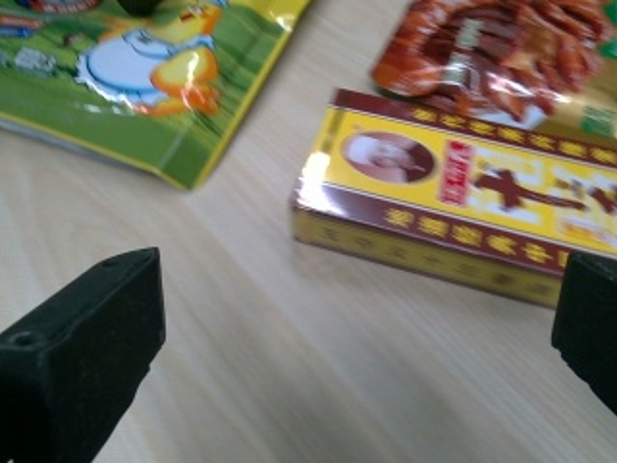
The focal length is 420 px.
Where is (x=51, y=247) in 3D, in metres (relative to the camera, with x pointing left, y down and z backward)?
(0.096, 0.006, -0.157)

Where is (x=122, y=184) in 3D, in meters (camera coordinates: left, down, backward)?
(0.076, -0.019, -0.172)

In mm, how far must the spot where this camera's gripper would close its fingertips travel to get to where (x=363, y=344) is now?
39

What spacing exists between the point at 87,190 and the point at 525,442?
18.0cm

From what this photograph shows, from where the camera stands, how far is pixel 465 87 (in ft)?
0.617

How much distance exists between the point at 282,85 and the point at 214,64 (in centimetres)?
3.4

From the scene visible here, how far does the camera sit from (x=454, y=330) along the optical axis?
0.456ft

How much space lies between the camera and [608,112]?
7.10 inches

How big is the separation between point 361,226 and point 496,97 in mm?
102

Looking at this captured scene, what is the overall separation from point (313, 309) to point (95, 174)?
10.8 cm

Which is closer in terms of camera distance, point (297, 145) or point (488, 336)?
point (488, 336)

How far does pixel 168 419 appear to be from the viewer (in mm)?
127

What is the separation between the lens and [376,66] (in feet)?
0.639

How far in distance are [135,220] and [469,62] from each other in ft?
0.537

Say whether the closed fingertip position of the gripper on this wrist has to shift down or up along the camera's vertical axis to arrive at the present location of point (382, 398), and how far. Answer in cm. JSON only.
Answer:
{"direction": "down", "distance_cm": 4.3}

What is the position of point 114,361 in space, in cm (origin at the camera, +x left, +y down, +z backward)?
(3.3, 2.2, -7.1)

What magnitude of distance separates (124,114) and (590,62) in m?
0.208

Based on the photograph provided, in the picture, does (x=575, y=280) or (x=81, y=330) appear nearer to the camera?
(x=81, y=330)

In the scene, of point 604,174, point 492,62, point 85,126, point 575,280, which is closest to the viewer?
point 575,280

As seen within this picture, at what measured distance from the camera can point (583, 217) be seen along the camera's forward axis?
0.134 meters

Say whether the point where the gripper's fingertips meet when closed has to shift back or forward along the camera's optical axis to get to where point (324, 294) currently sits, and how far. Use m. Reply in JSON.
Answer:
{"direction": "forward", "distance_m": 0.034}

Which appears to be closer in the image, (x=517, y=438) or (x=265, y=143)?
(x=517, y=438)

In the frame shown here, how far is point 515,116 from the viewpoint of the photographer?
0.181 m

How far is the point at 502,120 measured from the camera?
0.180 m

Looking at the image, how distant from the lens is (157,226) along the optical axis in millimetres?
161

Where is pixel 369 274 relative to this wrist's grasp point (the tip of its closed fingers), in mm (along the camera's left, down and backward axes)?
(-11, 7, -37)

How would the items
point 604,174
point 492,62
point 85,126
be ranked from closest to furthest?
point 604,174, point 85,126, point 492,62
